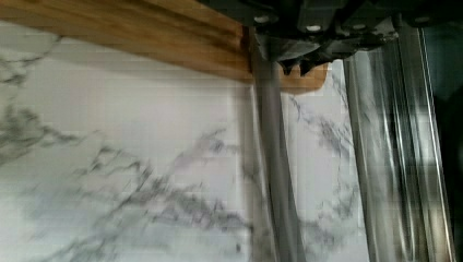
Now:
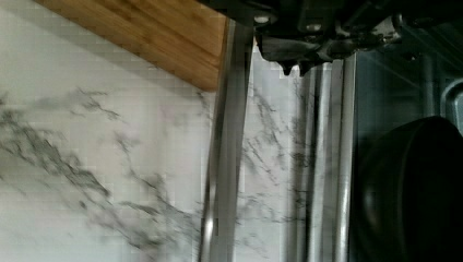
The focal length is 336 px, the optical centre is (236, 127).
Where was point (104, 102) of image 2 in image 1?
[225, 138]
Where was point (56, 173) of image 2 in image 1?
[208, 226]
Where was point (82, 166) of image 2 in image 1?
[226, 211]
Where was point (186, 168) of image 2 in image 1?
[301, 178]
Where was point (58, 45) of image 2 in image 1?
[174, 94]
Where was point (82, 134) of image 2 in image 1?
[218, 179]
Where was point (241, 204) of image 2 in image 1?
[348, 195]
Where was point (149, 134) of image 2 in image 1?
hidden
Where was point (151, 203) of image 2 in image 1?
hidden
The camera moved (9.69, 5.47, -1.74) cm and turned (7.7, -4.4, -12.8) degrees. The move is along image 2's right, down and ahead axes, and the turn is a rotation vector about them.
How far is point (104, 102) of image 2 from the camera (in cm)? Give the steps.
In image 1: (225, 138)
Lens distortion: small
With the camera's turn undone = (225, 138) rotated by (-7.7, 4.4, 12.8) degrees = (243, 183)
Shift in x = 243 − 104 = 139 px
Pixels from centre = 243 − 236 = 7 px
Depth = (focal length × move right − pixels from centre × move ahead) ÷ shift = (336 × 9.69 − 7 × (-1.74)) ÷ 139 = (3255.84 − (-12.18)) ÷ 139 = 3268.02 ÷ 139 = 23.5 cm
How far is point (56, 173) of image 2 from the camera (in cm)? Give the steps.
In image 1: (208, 226)
Lens distortion: small
With the camera's turn undone = (208, 226) rotated by (-7.7, 4.4, 12.8) degrees = (206, 270)
Shift in x = 206 − 56 = 150 px
Pixels from centre = 206 − 236 = -30 px
Depth = (focal length × move right − pixels from centre × move ahead) ÷ shift = (336 × 9.69 − (-30) × (-1.74)) ÷ 150 = (3255.84 − 52.2) ÷ 150 = 3203.64 ÷ 150 = 21.4 cm
